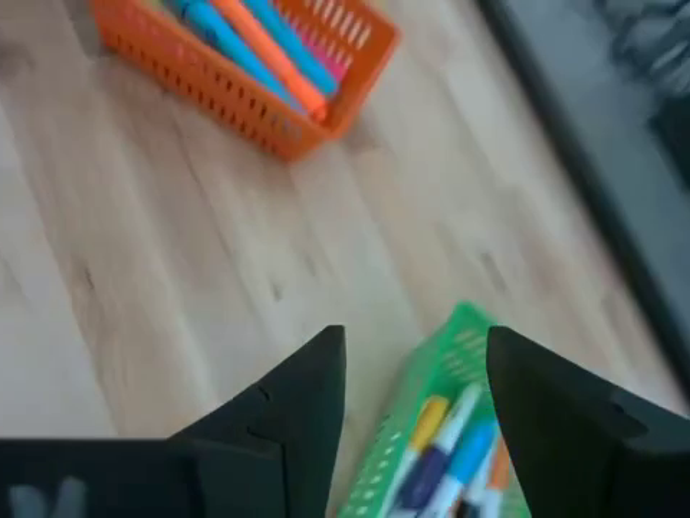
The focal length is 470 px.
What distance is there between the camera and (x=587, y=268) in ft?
1.265

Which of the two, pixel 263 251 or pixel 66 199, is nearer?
pixel 66 199

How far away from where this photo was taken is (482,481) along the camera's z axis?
257 mm

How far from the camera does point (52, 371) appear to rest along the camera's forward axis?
0.205 metres

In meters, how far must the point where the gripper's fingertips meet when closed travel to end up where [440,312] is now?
0.201

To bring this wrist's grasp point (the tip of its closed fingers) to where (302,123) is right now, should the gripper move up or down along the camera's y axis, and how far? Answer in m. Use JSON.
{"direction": "up", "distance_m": 0.089}

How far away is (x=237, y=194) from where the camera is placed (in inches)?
10.69

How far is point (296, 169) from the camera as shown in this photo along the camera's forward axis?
0.295 meters

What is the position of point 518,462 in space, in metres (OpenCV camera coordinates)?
(0.033, 0.039, 0.086)

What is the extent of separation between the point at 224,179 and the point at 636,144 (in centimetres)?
251.1

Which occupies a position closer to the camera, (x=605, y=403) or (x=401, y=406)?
(x=605, y=403)

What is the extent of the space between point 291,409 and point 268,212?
0.714ft

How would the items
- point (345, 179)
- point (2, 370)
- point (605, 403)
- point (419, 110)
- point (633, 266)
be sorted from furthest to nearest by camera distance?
1. point (633, 266)
2. point (419, 110)
3. point (345, 179)
4. point (2, 370)
5. point (605, 403)

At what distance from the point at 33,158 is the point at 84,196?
28mm

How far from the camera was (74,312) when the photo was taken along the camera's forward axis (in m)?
0.217

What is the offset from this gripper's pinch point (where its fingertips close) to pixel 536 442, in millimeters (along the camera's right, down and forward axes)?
(16, 12, -31)

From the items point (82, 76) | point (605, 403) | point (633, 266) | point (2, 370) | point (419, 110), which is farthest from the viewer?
point (633, 266)

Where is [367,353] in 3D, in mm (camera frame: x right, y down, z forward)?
(13, 55, 271)

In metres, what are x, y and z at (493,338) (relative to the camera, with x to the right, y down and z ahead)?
(0.032, 0.017, 0.098)

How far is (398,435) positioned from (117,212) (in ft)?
0.583

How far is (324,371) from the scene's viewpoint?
81 millimetres

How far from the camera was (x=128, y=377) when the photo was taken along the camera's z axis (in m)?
0.216

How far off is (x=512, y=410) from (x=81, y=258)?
210mm

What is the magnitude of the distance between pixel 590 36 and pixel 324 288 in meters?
2.748

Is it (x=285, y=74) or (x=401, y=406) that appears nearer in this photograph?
(x=401, y=406)

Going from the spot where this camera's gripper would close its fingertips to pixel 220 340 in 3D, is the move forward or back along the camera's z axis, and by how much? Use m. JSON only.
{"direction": "forward", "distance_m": 0.131}

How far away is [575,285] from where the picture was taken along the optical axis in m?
0.372
